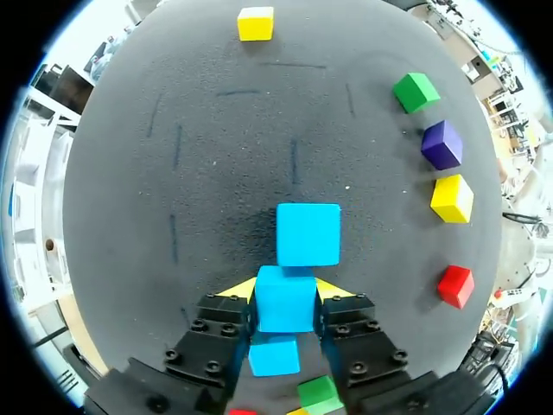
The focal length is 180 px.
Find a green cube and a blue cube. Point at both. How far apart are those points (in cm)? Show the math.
Green cube: pixel (416, 91), depth ≈ 9.7 cm
Blue cube: pixel (308, 226), depth ≈ 8.3 cm
Gap in the image plane ≈ 14.6 cm
Depth gap = 9.7 - 8.3 = 1.4 cm
Distance = √(gap in the image plane² + depth gap²) = √(14.6² + 1.4²) = 14.7 cm
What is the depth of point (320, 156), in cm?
11.4
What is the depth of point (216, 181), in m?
0.109
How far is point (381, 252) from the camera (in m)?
0.116
